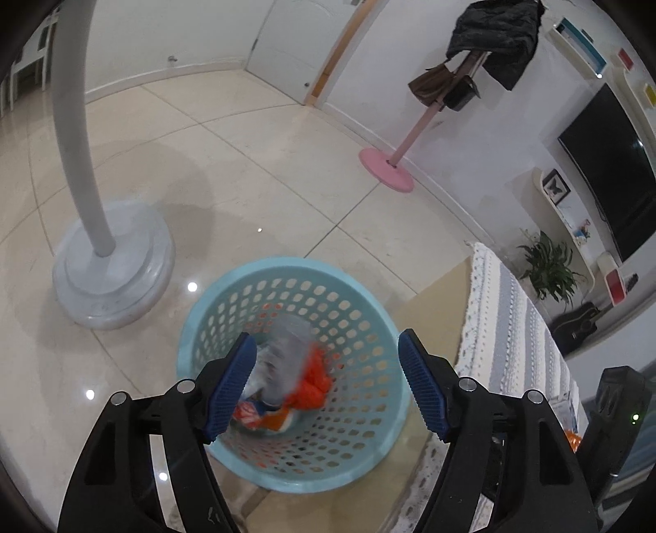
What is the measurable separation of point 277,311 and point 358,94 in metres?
1.576

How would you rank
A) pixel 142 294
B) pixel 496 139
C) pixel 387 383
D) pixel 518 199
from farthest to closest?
1. pixel 518 199
2. pixel 496 139
3. pixel 142 294
4. pixel 387 383

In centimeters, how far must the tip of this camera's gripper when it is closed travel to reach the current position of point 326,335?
28.4

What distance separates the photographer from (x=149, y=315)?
47.5cm

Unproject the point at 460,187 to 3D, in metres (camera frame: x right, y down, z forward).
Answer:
(0.850, -0.544, 1.412)

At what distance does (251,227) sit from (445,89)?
1.105 m

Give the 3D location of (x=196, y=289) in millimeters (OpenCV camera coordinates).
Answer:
(-328, 44, 567)

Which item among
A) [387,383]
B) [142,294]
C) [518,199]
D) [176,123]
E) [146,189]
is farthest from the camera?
[518,199]

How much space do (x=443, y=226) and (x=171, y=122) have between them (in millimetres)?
1529

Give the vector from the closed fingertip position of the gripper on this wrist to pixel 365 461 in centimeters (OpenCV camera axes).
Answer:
(4.0, 17.0, 8.3)

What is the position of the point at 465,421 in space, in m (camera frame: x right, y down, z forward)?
(0.040, 0.044, 0.057)

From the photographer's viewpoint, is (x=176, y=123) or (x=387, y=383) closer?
(x=387, y=383)

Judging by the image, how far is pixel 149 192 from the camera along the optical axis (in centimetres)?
62.7

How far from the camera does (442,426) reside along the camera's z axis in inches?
2.48

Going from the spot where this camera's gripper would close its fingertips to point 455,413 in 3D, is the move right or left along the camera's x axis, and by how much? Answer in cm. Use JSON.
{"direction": "right", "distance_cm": 4.1}

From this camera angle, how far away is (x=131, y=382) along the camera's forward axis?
383 millimetres

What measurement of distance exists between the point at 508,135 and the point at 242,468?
173.9 centimetres

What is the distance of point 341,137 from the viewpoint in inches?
54.02

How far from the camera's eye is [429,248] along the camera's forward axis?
1139 millimetres

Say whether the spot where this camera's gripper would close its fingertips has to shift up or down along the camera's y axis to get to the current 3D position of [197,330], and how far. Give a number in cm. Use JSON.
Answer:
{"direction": "down", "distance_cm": 2.4}

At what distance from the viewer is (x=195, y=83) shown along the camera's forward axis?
3.630ft

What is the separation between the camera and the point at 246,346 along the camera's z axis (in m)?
0.105

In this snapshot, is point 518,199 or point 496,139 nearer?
point 496,139

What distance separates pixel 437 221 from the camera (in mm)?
1336

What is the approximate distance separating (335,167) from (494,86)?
1096 mm

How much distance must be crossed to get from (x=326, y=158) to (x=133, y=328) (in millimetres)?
1083

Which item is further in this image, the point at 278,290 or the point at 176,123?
the point at 176,123
